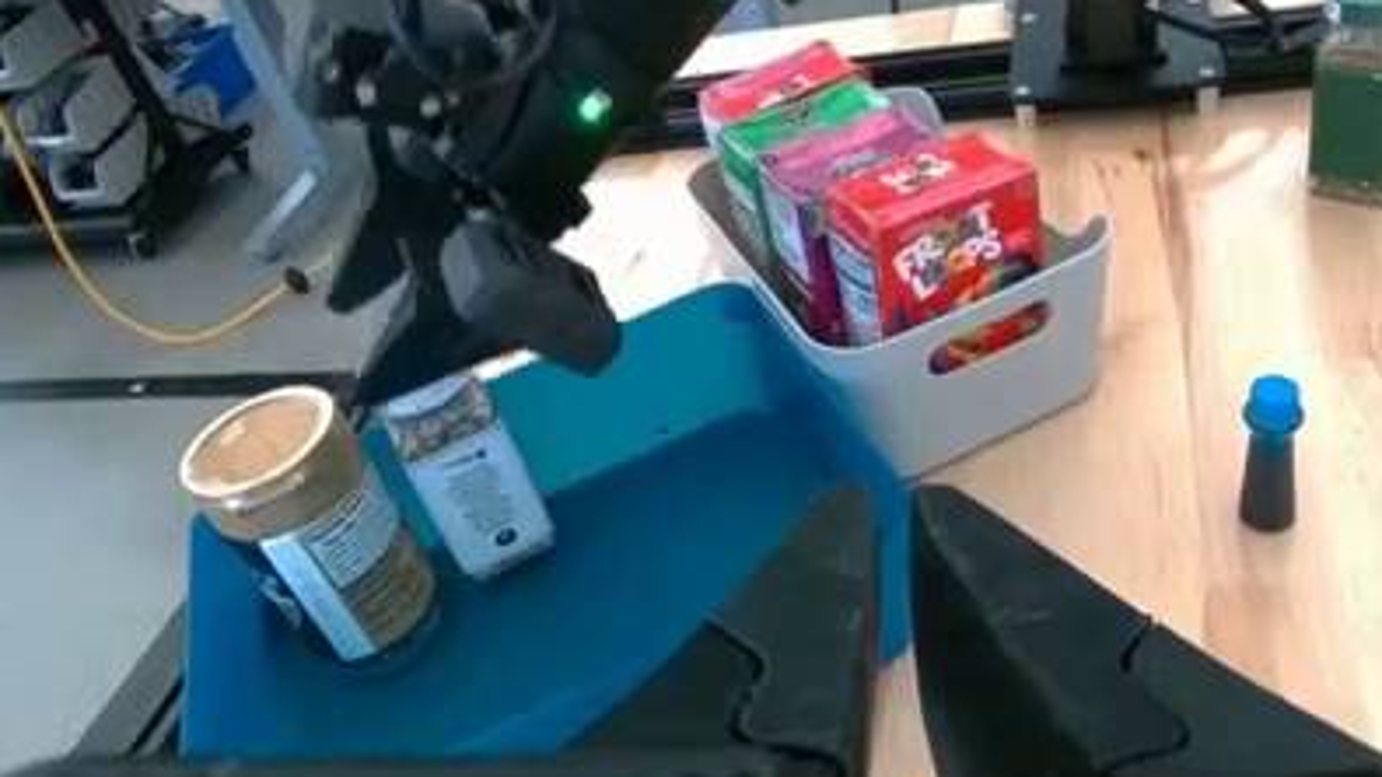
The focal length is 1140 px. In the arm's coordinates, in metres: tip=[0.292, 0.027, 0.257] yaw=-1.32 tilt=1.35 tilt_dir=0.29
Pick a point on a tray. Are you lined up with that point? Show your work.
Tray: pixel (684, 446)
Going straight down, the gripper lands: below the image
Error right in the image ≈ -0.108 m
Error up in the image ≈ 0.343 m
Image right, in the arm's axes = (cos(yaw), sin(yaw)) = (cos(-1.32), sin(-1.32)) = (0.248, -0.969)
Image up, in the arm's axes = (-sin(yaw), cos(yaw)) = (0.969, 0.248)
Move = error right · image right + error up · image up = -0.108 · (0.248, -0.969) + 0.343 · (0.969, 0.248) = (0.306, 0.190) m
New position = tip + move = (0.292, 0.027) + (0.306, 0.190) = (0.598, 0.217) m
Length of the move = √(0.306² + 0.190²) = 0.360 m
Lined up (within 0.02 m)? 0.360 ≥ 0.02, so no
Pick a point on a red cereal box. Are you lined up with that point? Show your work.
Red cereal box: pixel (932, 218)
Going straight down, the gripper lands: below the image
Error right in the image ≈ 0.020 m
Error up in the image ≈ 0.299 m
Image right, in the arm's axes = (cos(yaw), sin(yaw)) = (cos(-1.32), sin(-1.32)) = (0.248, -0.969)
Image up, in the arm's axes = (-sin(yaw), cos(yaw)) = (0.969, 0.248)
Move = error right · image right + error up · image up = 0.020 · (0.248, -0.969) + 0.299 · (0.969, 0.248) = (0.295, 0.055) m
New position = tip + move = (0.292, 0.027) + (0.295, 0.055) = (0.587, 0.082) m
Length of the move = √(0.295² + 0.055²) = 0.300 m
Lined up (within 0.02 m)? 0.300 ≥ 0.02, so no
